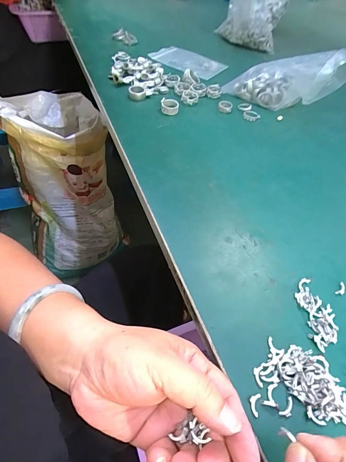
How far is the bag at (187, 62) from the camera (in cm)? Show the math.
Endpoints: (148, 54), (227, 67)
True size ≈ 14.7 cm
Apparent size = √((227 - 148)² + (67 - 54)²) = 80 px
Focal length ≈ 280 px
Depth = focal length · true size / apparent size = 280 · 14.7 / 80 = 51.5 cm
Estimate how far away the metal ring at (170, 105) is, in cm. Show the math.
Endpoints: (160, 106), (179, 106)
True size ≈ 2.6 cm
Apparent size = 179 - 160 = 19 px
Depth = focal length · true size / apparent size = 280 · 2.6 / 19 = 38.3 cm
